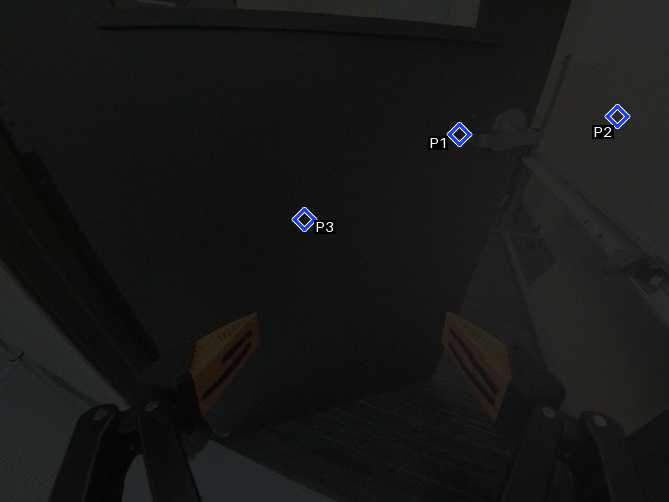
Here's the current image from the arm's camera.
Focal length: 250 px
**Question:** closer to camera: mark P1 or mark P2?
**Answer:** mark P1

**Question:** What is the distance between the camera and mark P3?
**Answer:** 53.4 cm

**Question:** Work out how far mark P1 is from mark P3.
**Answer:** 37.4 cm

